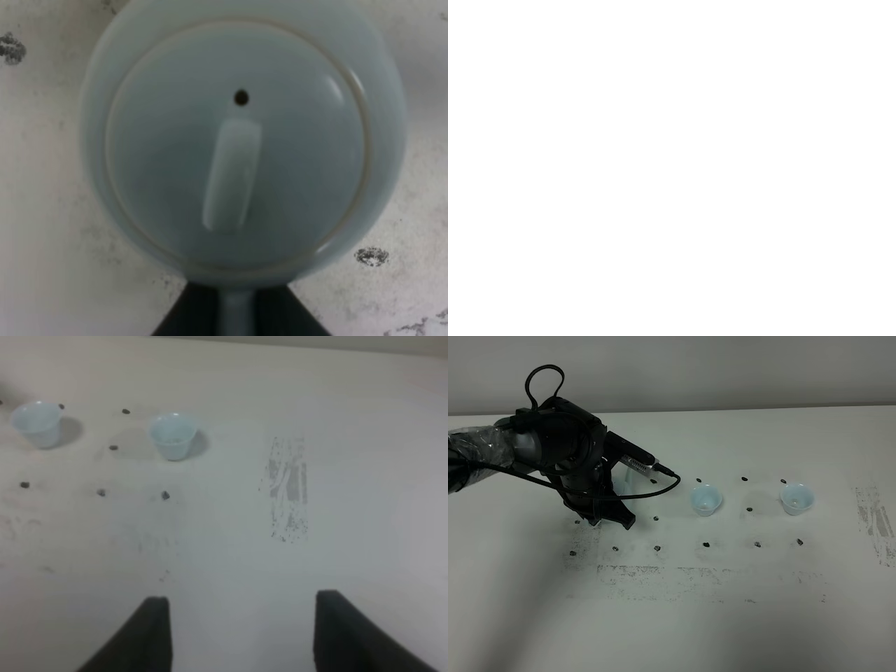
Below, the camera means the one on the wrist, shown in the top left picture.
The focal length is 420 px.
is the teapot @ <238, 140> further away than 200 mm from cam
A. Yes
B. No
B
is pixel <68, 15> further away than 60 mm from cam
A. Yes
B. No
A
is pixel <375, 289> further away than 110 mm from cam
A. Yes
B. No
A
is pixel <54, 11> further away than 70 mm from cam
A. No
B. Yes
B
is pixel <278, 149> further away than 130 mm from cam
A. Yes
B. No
B
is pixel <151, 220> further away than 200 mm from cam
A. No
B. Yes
A
